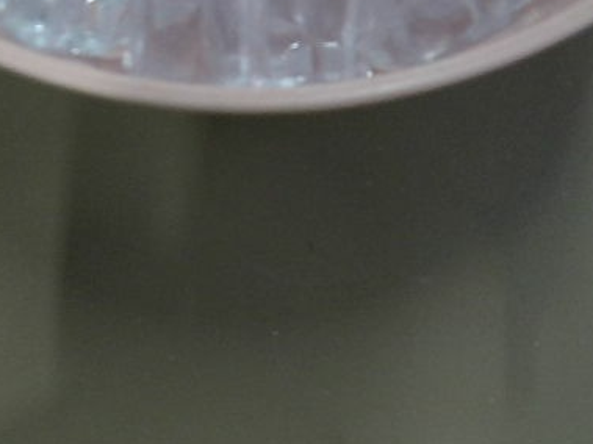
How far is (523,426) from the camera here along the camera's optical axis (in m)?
0.205

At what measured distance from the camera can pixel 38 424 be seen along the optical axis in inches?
8.11

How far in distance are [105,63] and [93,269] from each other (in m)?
0.096

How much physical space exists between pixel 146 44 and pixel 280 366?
107 millimetres

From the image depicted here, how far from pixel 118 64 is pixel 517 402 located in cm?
14.5

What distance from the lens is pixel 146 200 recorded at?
0.680 ft

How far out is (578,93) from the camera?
0.679 feet

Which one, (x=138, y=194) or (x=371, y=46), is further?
(x=138, y=194)

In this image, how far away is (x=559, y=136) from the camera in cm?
20.7

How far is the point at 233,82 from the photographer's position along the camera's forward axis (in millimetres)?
133

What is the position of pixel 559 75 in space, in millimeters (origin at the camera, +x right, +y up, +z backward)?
(75, 42, -207)

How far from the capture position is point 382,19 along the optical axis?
14.0 centimetres

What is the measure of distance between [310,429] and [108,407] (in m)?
0.058

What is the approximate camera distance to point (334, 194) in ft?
0.678

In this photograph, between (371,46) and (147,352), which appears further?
(147,352)

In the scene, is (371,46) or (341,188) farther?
(341,188)

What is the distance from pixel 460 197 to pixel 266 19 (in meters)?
0.090

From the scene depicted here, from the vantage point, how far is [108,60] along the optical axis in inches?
5.00

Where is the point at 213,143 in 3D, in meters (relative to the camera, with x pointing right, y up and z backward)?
(-0.024, 0.023, -0.207)

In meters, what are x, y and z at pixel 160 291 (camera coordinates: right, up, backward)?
(-0.039, -0.020, -0.207)

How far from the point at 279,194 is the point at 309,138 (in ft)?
0.060
